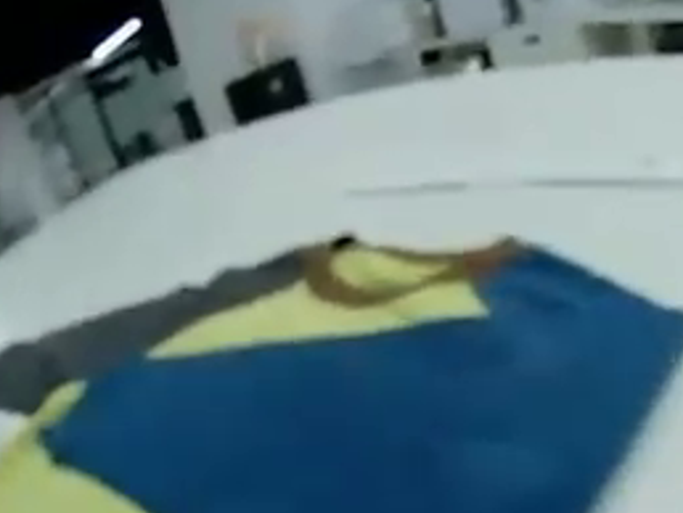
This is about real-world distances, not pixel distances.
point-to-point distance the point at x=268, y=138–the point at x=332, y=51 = 206.0cm
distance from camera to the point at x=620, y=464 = 13.8cm
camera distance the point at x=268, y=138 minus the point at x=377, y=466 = 72.7cm
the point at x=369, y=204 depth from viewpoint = 41.7cm
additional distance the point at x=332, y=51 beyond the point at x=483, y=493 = 262.2cm
